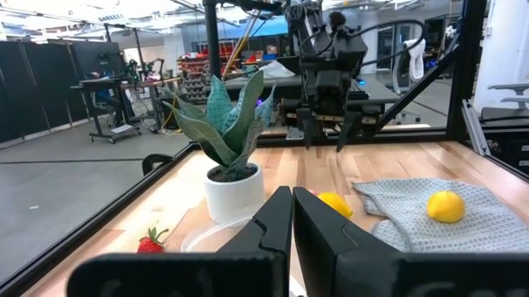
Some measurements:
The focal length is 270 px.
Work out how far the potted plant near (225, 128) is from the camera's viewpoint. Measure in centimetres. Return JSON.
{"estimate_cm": 40.0}
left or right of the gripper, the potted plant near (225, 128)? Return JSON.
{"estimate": "left"}
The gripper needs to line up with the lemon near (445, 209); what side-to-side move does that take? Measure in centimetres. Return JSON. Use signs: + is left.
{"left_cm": -22.5}
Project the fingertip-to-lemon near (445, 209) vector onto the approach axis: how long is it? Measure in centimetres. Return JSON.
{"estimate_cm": 20.8}
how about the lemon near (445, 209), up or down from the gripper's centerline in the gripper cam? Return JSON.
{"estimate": "down"}
